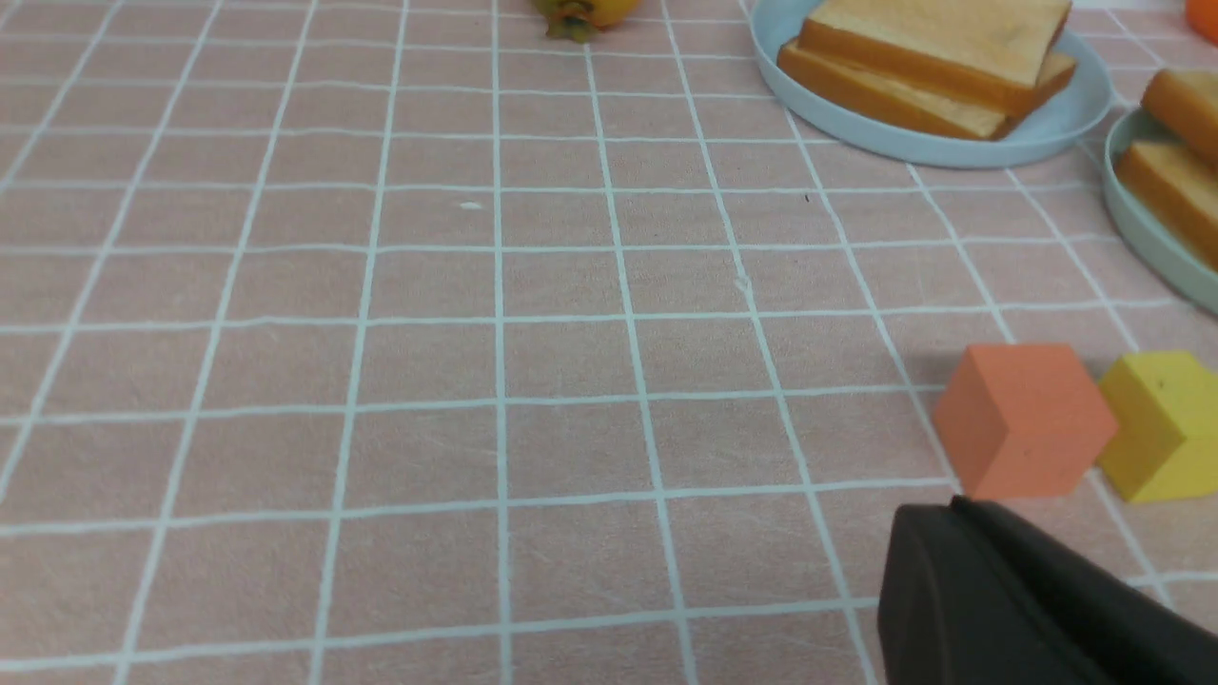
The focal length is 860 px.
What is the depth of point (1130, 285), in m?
0.35
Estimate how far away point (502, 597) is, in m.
0.24
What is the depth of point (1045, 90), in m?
0.42
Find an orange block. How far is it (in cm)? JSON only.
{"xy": [1025, 424], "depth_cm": 25.2}
